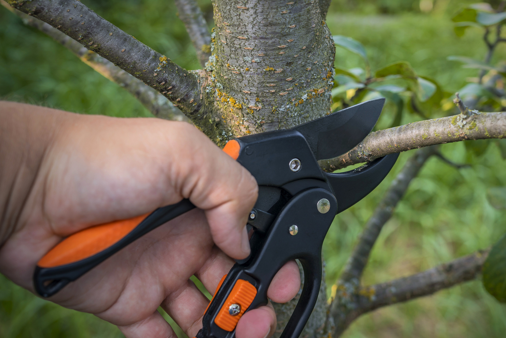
Query: Is the branch being cut at (463, 130) less than 200 mm from the camera?
Result: No
Query: Tell me the distance between the camera and the black handle at (80, 267). (Unit: mm)
Result: 260 mm
Query: Please determine how far apart the black handle at (80, 267) and the orange rubber grip at (88, 242) are. (Unit: mm)
Result: 13 mm
Query: Which object lies further away from the lens, the orange rubber grip at (88, 242) or the spot at (281, 288)?
Result: The spot at (281, 288)
Query: Depth to the spot at (17, 251), please. (Unit: mm)
Result: 268 mm
